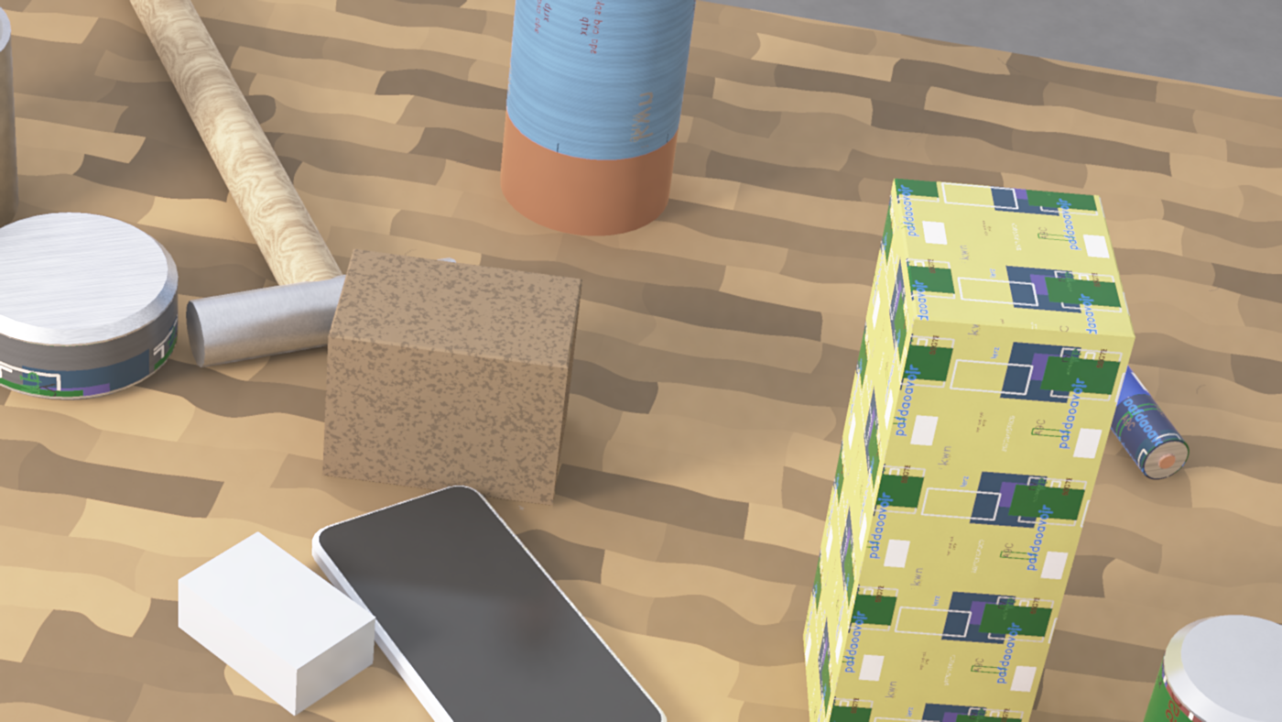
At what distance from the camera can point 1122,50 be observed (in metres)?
3.201

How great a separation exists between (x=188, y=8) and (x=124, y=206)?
0.426 feet

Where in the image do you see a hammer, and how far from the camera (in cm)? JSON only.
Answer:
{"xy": [257, 200], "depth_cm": 111.4}

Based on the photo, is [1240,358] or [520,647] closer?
[520,647]

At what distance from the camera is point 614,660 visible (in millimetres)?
941

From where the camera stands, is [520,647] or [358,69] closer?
[520,647]

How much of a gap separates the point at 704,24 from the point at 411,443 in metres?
0.385

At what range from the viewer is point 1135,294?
116.7cm

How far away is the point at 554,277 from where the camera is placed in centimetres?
101.6

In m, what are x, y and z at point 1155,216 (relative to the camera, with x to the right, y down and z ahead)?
(0.236, -0.066, 1.218)

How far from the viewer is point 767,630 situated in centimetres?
97.4

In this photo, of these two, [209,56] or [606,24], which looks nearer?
[606,24]

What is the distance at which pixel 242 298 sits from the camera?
1054mm

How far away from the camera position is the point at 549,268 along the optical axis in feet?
3.728

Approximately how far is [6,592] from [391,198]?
11.45 inches

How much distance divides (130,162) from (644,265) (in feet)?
0.757

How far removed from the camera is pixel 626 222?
1160 millimetres

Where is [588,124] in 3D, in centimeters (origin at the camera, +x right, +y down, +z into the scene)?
(-2.2, -10.0, 112.3)
